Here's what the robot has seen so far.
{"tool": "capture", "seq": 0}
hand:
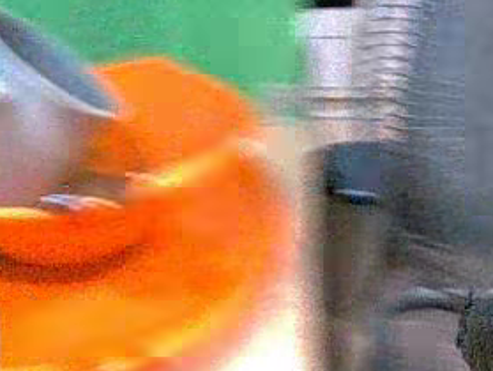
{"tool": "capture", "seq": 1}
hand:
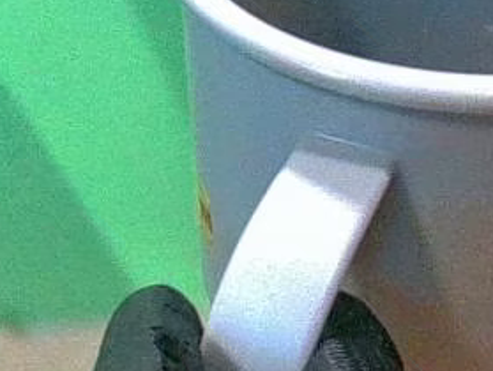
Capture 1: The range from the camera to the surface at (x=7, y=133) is 13 inches.
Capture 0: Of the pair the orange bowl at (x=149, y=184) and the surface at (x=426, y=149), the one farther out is the surface at (x=426, y=149).
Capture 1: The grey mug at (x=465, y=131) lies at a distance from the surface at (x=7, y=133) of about 11 inches.
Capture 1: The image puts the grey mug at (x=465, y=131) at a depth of 3 inches.
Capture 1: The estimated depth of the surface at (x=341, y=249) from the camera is 3 inches.
